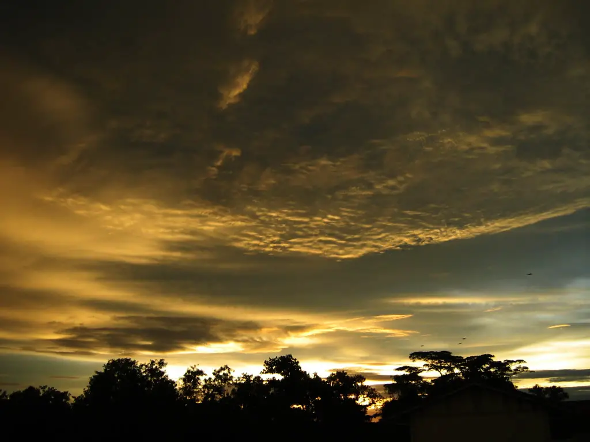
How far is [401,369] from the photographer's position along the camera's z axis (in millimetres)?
55406

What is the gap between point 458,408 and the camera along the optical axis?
2245 cm

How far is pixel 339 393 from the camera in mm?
50250

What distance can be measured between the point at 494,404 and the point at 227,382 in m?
37.4

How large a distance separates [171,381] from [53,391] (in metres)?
12.4

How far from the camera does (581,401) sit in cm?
2755

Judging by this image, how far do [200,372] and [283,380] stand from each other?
39.7 feet

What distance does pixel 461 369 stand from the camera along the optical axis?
185ft

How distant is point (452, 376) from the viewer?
2165 inches

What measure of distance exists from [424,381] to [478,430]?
3487 cm

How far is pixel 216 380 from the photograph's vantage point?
55.1m

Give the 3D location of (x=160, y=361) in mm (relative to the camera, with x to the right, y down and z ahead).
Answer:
(-14867, 15568, 53219)

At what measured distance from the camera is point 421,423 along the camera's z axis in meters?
22.5

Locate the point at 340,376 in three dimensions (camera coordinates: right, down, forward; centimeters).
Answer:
(494, 1701, 5256)

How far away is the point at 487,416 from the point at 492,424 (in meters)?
0.37

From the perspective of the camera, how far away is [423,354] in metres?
56.6

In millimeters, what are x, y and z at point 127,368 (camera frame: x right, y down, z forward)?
(-17808, 15670, 51062)

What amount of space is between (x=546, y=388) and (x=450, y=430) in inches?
2049
